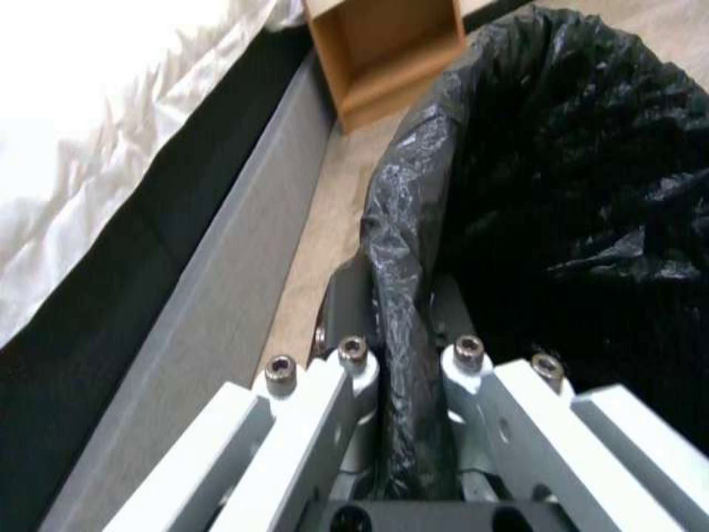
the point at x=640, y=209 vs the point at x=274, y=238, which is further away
point at x=274, y=238
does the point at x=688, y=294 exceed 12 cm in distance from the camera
Yep
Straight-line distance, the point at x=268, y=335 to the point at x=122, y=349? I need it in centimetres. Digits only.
27.1
